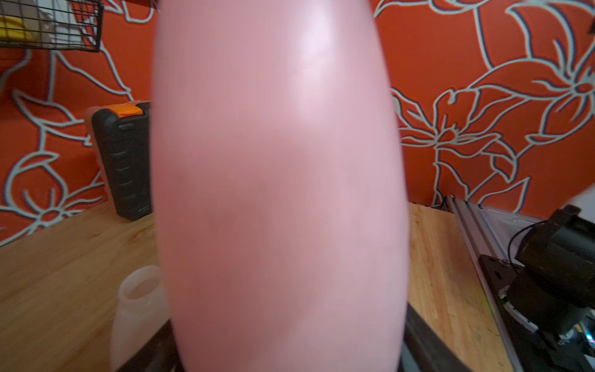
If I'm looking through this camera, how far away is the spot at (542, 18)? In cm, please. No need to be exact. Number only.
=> 38
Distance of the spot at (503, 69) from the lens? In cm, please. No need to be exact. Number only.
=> 43
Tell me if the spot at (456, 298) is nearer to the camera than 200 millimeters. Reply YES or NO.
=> NO.
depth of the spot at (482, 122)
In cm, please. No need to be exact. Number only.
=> 48
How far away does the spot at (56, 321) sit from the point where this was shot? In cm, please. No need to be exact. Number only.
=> 24
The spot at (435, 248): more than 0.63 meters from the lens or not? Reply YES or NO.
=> NO.
